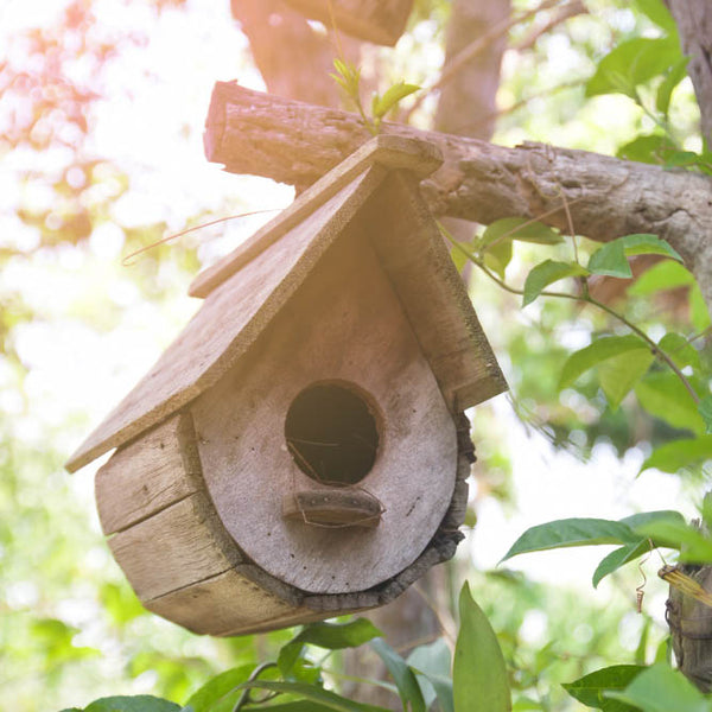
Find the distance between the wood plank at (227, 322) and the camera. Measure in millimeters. Around 641 mm.
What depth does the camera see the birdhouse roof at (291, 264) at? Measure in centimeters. About 60.8 cm.
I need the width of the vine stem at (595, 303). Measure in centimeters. Close to 0.3 cm.
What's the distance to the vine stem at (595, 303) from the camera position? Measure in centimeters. Maybe 65.7 cm.
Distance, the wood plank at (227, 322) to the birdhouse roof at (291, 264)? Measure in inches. Roughly 2.1 in.
